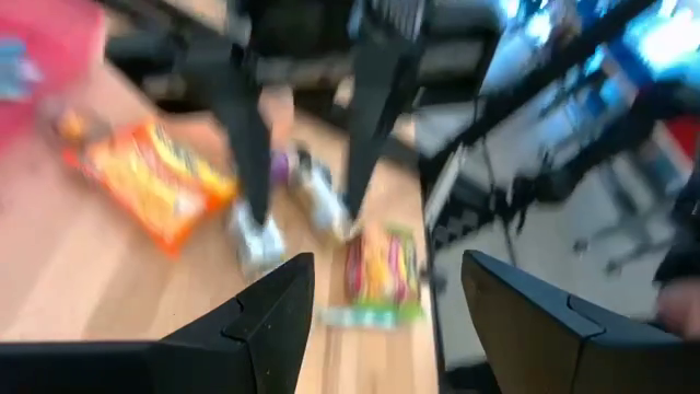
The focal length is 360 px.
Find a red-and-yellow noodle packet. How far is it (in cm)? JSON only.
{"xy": [159, 180], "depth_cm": 36.1}
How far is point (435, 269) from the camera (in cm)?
59.9
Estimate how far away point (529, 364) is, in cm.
7.3
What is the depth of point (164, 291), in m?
0.345
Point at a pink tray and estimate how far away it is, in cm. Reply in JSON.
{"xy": [57, 25], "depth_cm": 40.0}
